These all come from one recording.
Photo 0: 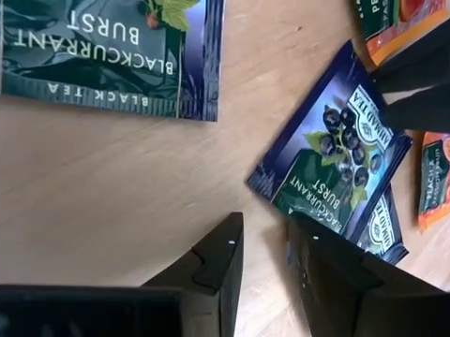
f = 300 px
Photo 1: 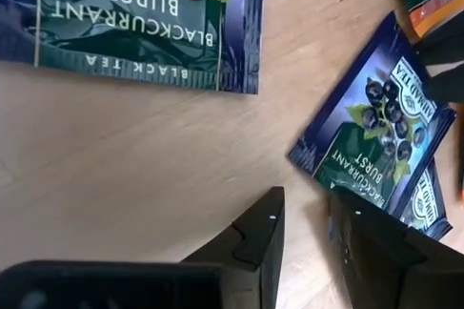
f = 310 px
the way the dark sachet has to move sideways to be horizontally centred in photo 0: left.
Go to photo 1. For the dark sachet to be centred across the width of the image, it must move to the left.
